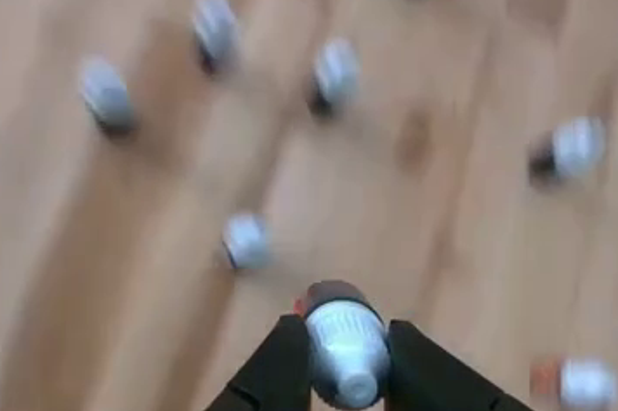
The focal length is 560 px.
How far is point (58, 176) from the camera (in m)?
0.265
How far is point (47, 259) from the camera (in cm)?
25.8
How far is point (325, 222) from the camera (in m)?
0.291
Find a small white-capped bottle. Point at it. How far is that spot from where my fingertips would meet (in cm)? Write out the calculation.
Where the fingertips would meet: at (364, 352), depth ≈ 11.0 cm
Small white-capped bottle: at (212, 16), depth ≈ 25.5 cm
Forward = object depth − fingertip depth = 25.5 − 11.0 = 14.5 cm
Right of the fingertips ≈ -5.5 cm
Down from the fingertips ≈ -12.7 cm
Distance = √(forward² + right² + down²) = √(14.5² + (-5.5)² + (-12.7)²) = 20.0 cm
